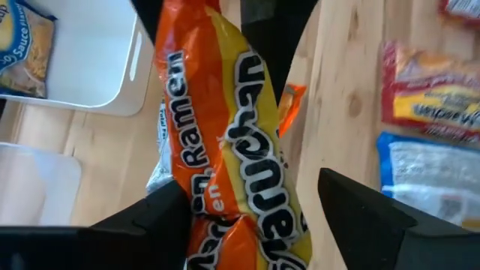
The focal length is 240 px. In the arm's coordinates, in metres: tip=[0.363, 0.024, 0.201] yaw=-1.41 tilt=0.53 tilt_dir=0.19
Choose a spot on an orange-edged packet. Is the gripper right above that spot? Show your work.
Orange-edged packet: pixel (250, 235)
Going straight down, the gripper lands at: (264, 179)
Gap right in the image ≈ -0.007 m
Gap up in the image ≈ -0.017 m
Image right, in the arm's axes = (cos(yaw), sin(yaw)) = (cos(-1.41), sin(-1.41)) = (0.160, -0.987)
Image up, in the arm's axes = (-sin(yaw), cos(yaw)) = (0.987, 0.160)
Move = gap right × image right + gap up × image up = -0.007 × (0.160, -0.987) + (-0.017) × (0.987, 0.160) = (-0.018, 0.004) m
Goal = tip + move = (0.363, 0.024) + (-0.018, 0.004) = (0.345, 0.028) m
Length of the move = √((-0.018)² + 0.004²) = 0.018 m
Lined up (within 0.02 m)? 0.018 < 0.02, so yes
